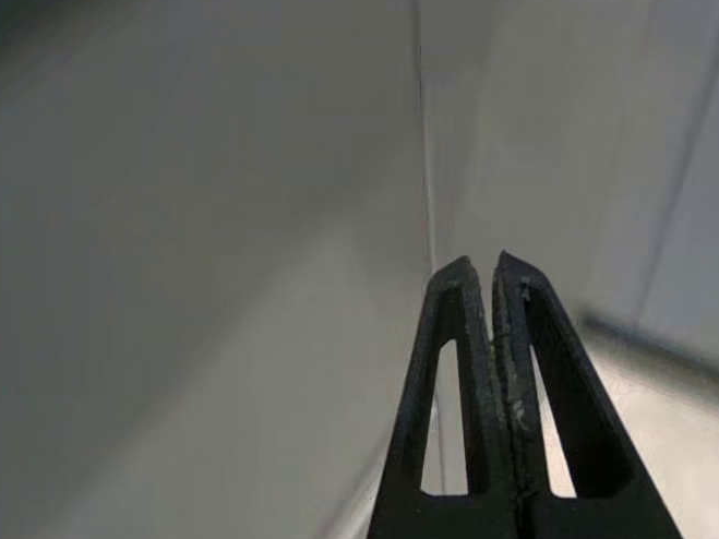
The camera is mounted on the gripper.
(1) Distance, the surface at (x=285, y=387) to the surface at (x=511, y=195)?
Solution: about 22 centimetres
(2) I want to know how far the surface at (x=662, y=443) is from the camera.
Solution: about 89 centimetres
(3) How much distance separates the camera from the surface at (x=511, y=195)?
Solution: about 46 centimetres
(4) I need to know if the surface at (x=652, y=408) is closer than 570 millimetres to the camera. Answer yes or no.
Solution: no
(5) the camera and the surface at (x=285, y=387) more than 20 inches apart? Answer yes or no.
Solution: no
